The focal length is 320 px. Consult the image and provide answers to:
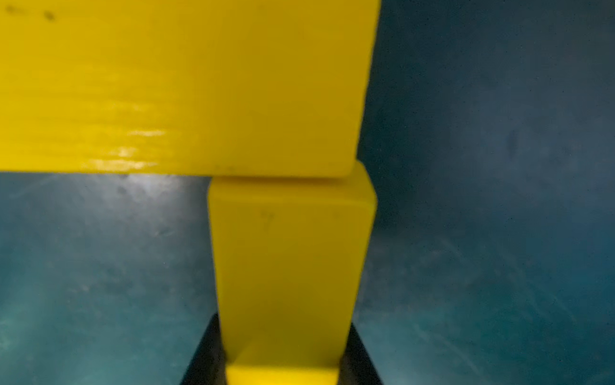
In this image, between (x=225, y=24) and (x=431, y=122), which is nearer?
(x=225, y=24)

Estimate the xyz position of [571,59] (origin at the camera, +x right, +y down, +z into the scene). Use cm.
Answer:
(4.9, -2.4, 6.6)

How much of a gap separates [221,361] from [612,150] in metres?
0.10

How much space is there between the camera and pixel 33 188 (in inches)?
2.61

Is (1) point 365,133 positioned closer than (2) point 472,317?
Yes

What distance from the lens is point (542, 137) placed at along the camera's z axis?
0.07 m

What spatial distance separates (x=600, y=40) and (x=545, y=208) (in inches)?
1.44

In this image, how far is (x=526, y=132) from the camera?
0.243 ft

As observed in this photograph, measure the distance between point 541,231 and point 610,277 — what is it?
0.03m

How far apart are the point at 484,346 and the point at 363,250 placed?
0.08 metres

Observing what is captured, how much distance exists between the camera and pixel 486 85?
0.07 m

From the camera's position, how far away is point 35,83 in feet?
0.14

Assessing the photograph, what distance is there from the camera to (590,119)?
0.242ft

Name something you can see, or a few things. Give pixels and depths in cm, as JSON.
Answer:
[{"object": "yellow block", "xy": [288, 273], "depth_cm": 6.7}]

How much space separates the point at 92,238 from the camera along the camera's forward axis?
2.98 inches

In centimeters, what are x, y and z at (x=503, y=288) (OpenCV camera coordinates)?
(5.4, 2.4, 10.1)

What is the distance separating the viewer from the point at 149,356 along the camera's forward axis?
10.3cm

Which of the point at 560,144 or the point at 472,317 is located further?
the point at 472,317
